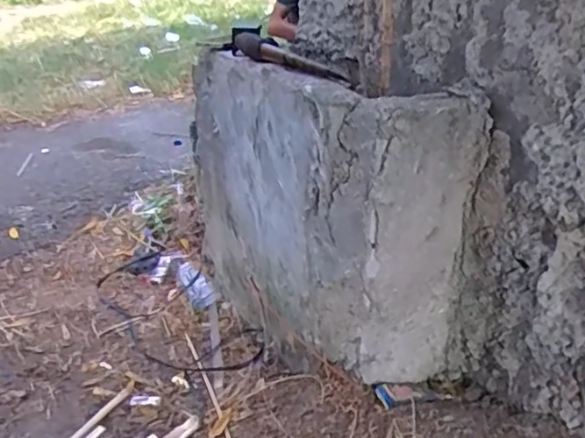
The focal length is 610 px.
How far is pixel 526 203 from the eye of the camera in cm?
97.7

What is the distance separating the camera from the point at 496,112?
1016mm

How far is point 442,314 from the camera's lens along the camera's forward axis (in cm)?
116.2

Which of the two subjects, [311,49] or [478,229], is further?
[311,49]

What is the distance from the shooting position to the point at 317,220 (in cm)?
106.5

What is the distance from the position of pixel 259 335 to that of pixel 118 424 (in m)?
0.345

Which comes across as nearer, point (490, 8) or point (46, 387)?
point (490, 8)

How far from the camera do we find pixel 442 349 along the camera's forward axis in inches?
47.28

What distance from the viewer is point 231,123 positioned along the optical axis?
4.395 feet

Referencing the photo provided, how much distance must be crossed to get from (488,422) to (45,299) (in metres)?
1.089

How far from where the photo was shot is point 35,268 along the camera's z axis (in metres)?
1.631

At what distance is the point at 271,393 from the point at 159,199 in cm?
89.9

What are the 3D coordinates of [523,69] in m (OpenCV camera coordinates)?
(0.357, -0.232, 0.960)

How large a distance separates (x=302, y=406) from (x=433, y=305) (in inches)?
12.03

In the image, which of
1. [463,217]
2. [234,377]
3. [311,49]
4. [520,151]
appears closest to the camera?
[520,151]

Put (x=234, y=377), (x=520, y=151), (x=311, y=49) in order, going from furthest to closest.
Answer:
(x=311, y=49) → (x=234, y=377) → (x=520, y=151)

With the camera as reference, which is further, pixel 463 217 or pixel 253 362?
pixel 253 362

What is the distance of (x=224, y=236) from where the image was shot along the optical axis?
151.7 centimetres

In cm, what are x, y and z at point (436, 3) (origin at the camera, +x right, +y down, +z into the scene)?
(25.3, -37.9, 108.7)

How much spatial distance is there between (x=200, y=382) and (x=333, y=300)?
371 millimetres

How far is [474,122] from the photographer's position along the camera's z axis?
1.007 m

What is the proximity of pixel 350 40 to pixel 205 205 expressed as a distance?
58.1 centimetres

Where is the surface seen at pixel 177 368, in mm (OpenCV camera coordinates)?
(-246, 320, 1309)
